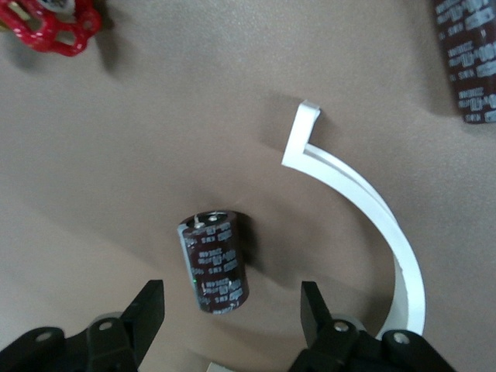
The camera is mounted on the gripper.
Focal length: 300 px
> If this photo were flipped vertically, which side of the dark brown capacitor at (x=466, y=22) would the small dark electrolytic capacitor at (x=209, y=238) appear on, left or right?
left
> Two claims: the dark brown capacitor at (x=466, y=22) is to the left of the small dark electrolytic capacitor at (x=209, y=238), or the dark brown capacitor at (x=466, y=22) is to the right of the small dark electrolytic capacitor at (x=209, y=238), from the camera's view. Which direction appears in the true claim: left or right?
right
> If you scatter-plot the objects' pixel coordinates on matplotlib's default y-up axes without inverting them, which of the dark brown capacitor at (x=466, y=22) or the small dark electrolytic capacitor at (x=209, y=238) is plotted lower?
the dark brown capacitor
